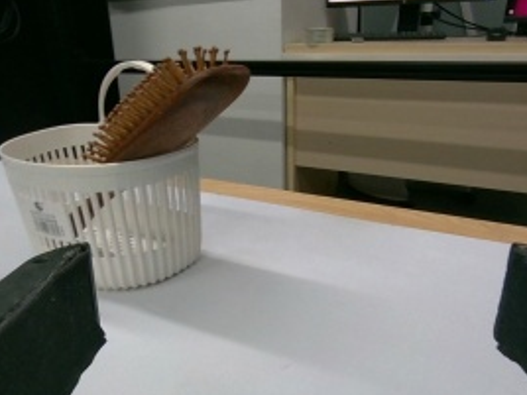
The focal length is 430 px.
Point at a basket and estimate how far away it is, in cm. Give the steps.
Position in the image: (120, 207)
Endpoints: (18, 207), (199, 207)
Apparent size = 199 − 18 = 181 px
Actual size ≈ 13.3 cm
Depth = focal length × actual size ÷ apparent size = 430 × 13.3 ÷ 181 = 31.6 cm
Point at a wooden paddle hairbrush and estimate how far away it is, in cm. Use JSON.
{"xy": [185, 91], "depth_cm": 24.2}
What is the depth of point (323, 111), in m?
1.456
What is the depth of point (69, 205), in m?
0.290
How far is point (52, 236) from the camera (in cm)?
31.2
